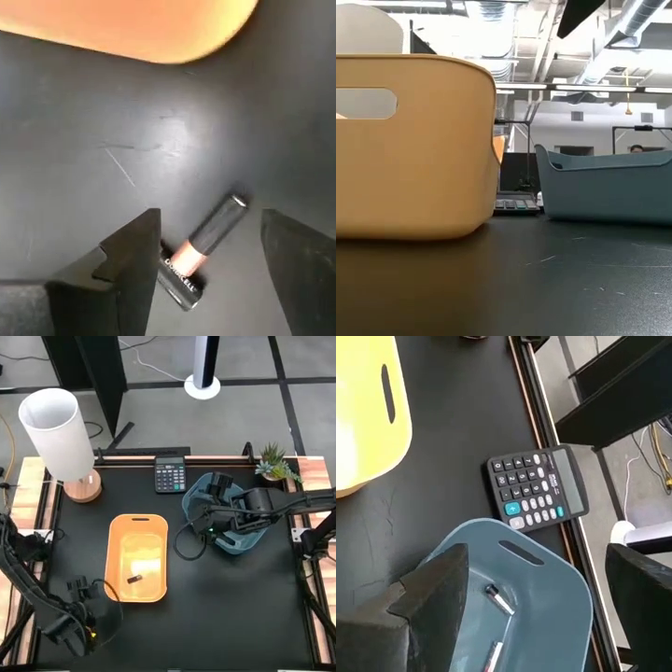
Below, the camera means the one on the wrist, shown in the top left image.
**How far would the fingers have to move in a straight line to touch the dark battery @ <206, 244>, in cm? Leave out the unit.**
5.1

